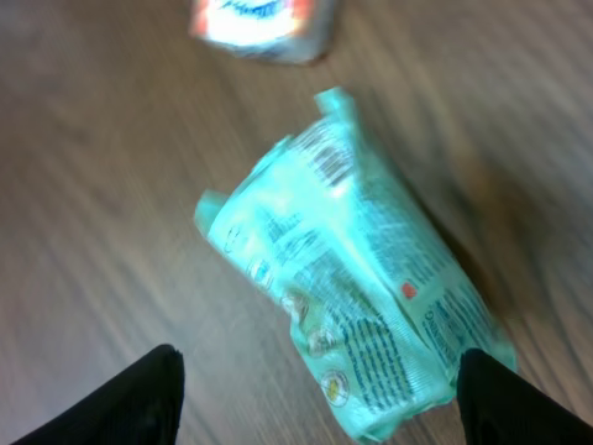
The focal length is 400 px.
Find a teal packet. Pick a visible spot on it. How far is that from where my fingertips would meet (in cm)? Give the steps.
Where the fingertips would meet: pixel (329, 368), depth ≈ 9.5 cm
Teal packet: pixel (321, 228), depth ≈ 15.2 cm
Ahead = object depth - fingertip depth = 15.2 - 9.5 = 5.7 cm
Right of the fingertips ≈ -0.3 cm
Down from the fingertips ≈ -3.2 cm
Straight-line distance = √(ahead² + right² + down²) = √(5.7² + (-0.3)² + (-3.2)²) = 6.5 cm
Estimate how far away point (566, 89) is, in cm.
14.2
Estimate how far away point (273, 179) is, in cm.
16.0
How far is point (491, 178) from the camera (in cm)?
15.3
